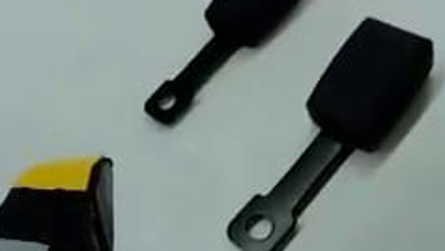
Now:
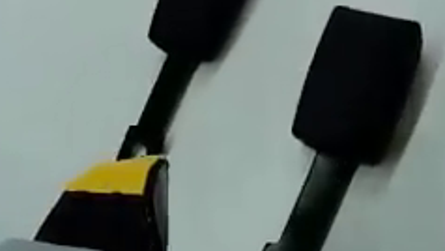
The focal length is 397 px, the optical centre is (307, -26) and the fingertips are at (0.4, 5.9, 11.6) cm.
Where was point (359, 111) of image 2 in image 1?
[366, 104]
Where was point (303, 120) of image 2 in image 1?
[316, 100]
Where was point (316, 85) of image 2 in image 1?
[335, 74]
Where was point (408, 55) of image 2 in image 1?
[419, 66]
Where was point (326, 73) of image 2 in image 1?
[345, 67]
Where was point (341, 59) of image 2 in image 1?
[360, 58]
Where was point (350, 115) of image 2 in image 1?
[357, 105]
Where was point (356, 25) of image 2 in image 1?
[380, 34]
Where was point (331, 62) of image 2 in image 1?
[352, 59]
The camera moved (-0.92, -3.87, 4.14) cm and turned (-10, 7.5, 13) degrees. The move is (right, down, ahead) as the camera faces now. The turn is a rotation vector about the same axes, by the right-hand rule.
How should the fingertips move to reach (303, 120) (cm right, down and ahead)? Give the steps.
In image 1: (316, 100)
Lens distortion: small
Without the rotation = (316, 100) rotated by (10, -7.5, -13) degrees = (284, 28)
Parallax in y = 28 − 120 = -92 px
Pixels from centre = 28 − (-26) = 54 px
Depth = (focal length × move down − pixels from centre × move ahead) / parallax = (397 × (-3.87) − 54 × 4.14) / (-92) = (-1536.39 − 223.56) / (-92) = -1759.95 / (-92) = 19.1 cm
Right of the camera ≈ -0.2 cm
Down from the camera ≈ 7.4 cm
Offset = (right, down, depth) − fingertips = (-0.2, 7.4, 19.1) − (0.4, 5.9, 11.6) = (-0.6, 1.5, 7.5) cm
Between the fingers? no
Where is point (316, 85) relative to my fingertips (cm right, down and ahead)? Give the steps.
In image 1: (335, 74)
Lens distortion: small
Without the rotation = (335, 74) rotated by (10, -7.5, -13) degrees = (297, 0)
Parallax in y = 0 − 85 = -85 px
Pixels from centre = 0 − (-26) = 26 px
Depth = (focal length × move down − pixels from centre × move ahead) / parallax = (397 × (-3.87) − 26 × 4.14) / (-85) = (-1536.39 − 107.64) / (-85) = -1644.03 / (-85) = 19.3 cm
Right of the camera = (x − centre x) × depth / focal length = (316 − 307) × 19.3 / 397 = 0.4 cm
Down from the camera = (y − centre y) × depth / focal length = (85 − (-26)) × 19.3 / 397 = 5.4 cm
Offset = (right, down, depth) − fingertips = (0.4, 5.4, 19.3) − (0.4, 5.9, 11.6) = (0.0, -0.5, 7.7) cm
Between the fingers? no
